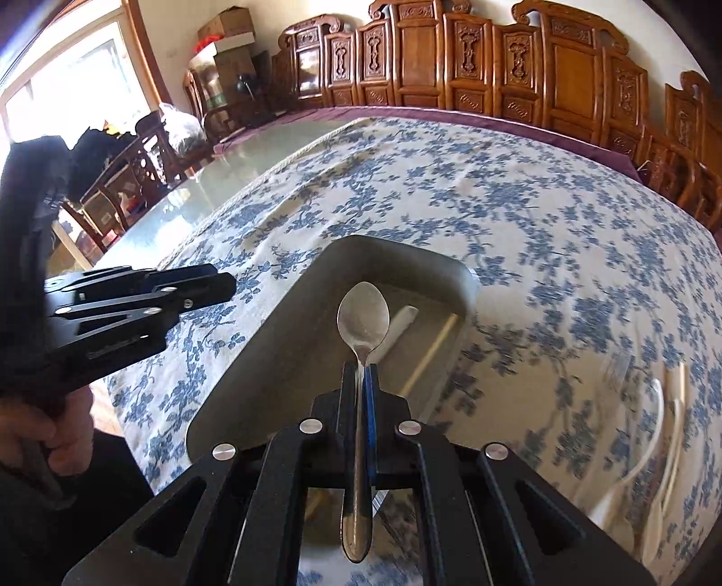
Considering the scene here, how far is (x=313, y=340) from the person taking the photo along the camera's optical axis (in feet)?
0.76

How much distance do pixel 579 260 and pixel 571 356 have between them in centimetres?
12.5

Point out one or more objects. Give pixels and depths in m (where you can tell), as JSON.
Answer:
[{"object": "spoon", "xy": [363, 315], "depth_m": 0.157}, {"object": "bare tabletop", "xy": [253, 166], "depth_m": 0.547}, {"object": "tray", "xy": [253, 360], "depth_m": 0.181}, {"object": "cutlery", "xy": [659, 422]}, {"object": "white utensil", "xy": [400, 322], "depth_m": 0.226}, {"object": "window", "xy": [59, 90]}]

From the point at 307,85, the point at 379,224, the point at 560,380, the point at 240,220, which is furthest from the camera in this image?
the point at 307,85

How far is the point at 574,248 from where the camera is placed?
9.54 inches

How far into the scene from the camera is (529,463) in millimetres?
139

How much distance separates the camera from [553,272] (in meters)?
0.23

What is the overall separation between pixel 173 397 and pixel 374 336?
0.701ft

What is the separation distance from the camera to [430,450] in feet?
0.22

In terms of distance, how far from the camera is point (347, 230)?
318 millimetres

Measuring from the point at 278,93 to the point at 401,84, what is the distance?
0.94 metres

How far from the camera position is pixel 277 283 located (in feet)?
0.93

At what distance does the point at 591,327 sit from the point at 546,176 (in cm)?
29.3

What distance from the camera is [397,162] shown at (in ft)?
1.36

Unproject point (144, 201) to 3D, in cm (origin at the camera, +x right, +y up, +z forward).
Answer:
(-94.9, 45.5, 89.0)

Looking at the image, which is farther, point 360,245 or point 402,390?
point 360,245

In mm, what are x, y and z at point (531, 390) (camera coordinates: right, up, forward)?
(128, -64, 170)

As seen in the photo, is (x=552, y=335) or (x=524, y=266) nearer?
(x=552, y=335)
